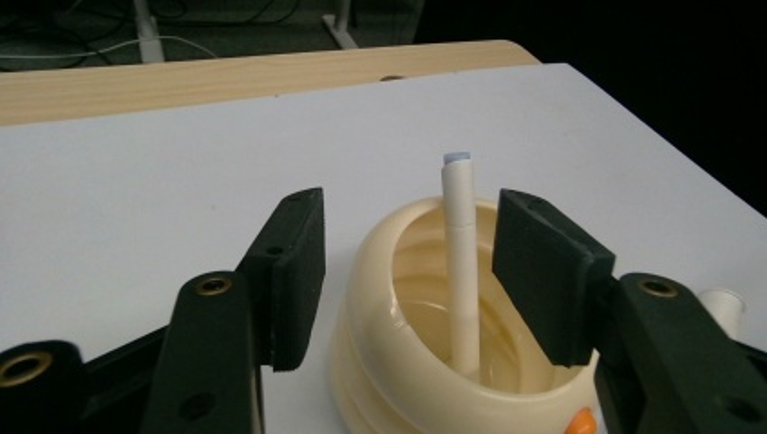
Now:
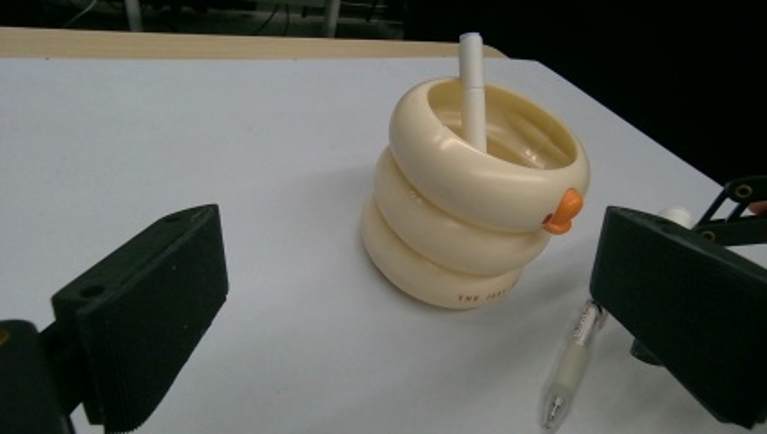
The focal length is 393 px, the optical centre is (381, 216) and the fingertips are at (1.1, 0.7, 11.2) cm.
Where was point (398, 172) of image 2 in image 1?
[355, 357]
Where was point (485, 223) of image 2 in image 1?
out of view
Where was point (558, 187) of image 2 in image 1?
[554, 417]
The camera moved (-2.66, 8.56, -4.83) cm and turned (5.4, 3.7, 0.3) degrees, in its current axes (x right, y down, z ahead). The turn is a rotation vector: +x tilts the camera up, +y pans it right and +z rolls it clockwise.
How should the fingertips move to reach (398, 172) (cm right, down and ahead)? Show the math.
In image 1: (355, 357)
Lens distortion: small
With the camera's turn undone = (355, 357) rotated by (-5.4, -3.7, -0.3) degrees = (329, 402)
Shift in y = 402 − 172 = 230 px
Pixels from centre = 402 − 216 = 186 px
Depth = (focal length × move down − pixels from centre × move ahead) / shift = (393 × 8.56 − 186 × (-4.83)) / 230 = (3364.08 − (-898.38)) / 230 = 4262.46 / 230 = 18.5 cm
Right of the camera = (x − centre x) × depth / focal length = (398 − 381) × 18.5 / 393 = 0.8 cm
Down from the camera = (y − centre y) × depth / focal length = (172 − 216) × 18.5 / 393 = -2.1 cm
From the fingertips = (right, down, depth) − fingertips = (0.8, -2.1, 18.5) − (1.1, 0.7, 11.2) = (-0.3, -2.8, 7.3) cm
Between the fingers? no
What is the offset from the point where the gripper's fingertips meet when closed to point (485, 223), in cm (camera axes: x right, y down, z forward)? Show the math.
In image 1: out of view, so can't triangulate
Estimated depth ≈ 17.3 cm
Right of the camera = (x − centre x) × depth / focal length = (485 − 381) × 17.3 / 393 = 4.6 cm
Down from the camera = (y − centre y) × depth / focal length = (223 − 216) × 17.3 / 393 = 0.3 cm
From the fingertips = (right, down, depth) − fingertips = (4.6, 0.3, 17.3) − (1.1, 0.7, 11.2) = (3.5, -0.4, 6.1) cm
Between the fingers? no
